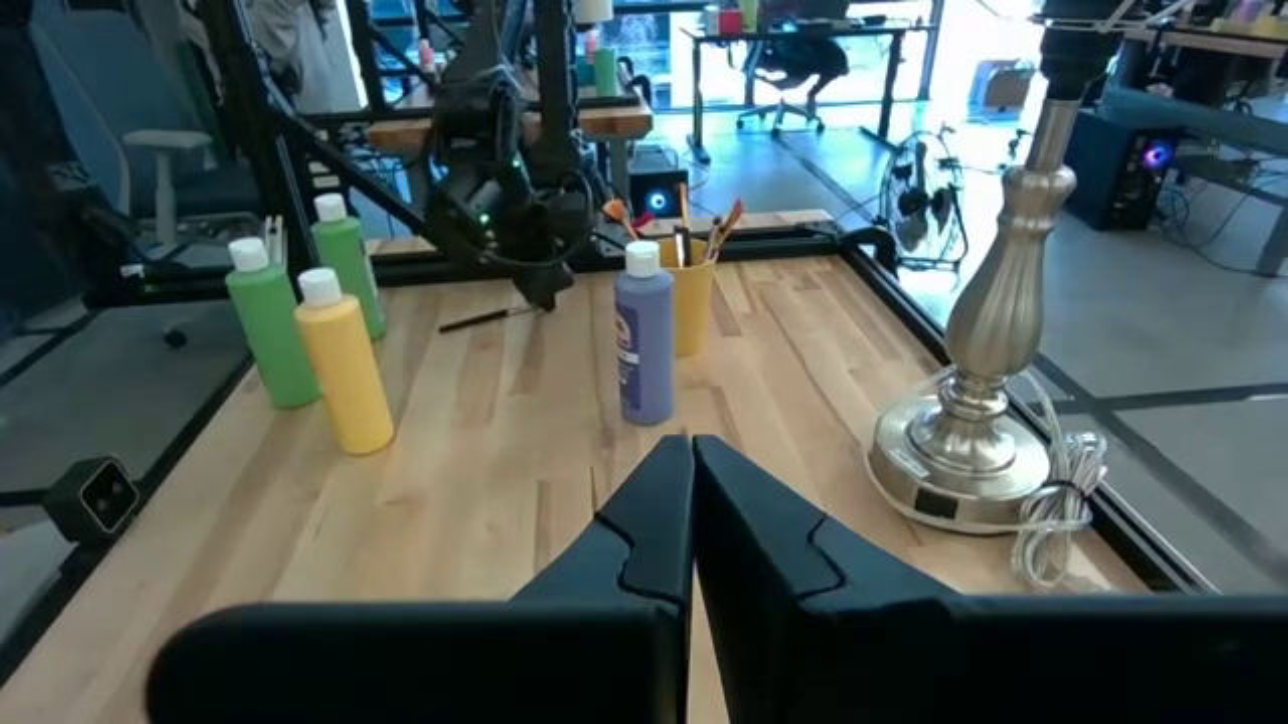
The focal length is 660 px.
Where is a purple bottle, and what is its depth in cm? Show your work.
Pixel: (647, 284)
Edges: (616, 332), (673, 332)
Size in pixels = 673 - 616 = 57 px
Physical size: about 4.7 cm
Distance = focal length * physical size / size in pixels = 660 * 4.7 / 57 = 54.4 cm
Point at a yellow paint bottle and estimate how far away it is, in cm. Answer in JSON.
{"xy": [329, 314], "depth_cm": 50.2}
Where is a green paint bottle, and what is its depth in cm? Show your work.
Pixel: (262, 292)
Edges: (241, 240), (303, 404)
Size in pixels = sqrt((303 - 241)^2 + (404 - 240)^2) = 175 px
Physical size: about 16.3 cm
Distance = focal length * physical size / size in pixels = 660 * 16.3 / 175 = 61.5 cm
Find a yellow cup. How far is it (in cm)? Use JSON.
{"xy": [695, 278], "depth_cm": 64.1}
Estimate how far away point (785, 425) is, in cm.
58.6
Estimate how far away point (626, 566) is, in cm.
6.4
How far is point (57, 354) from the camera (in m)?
2.433
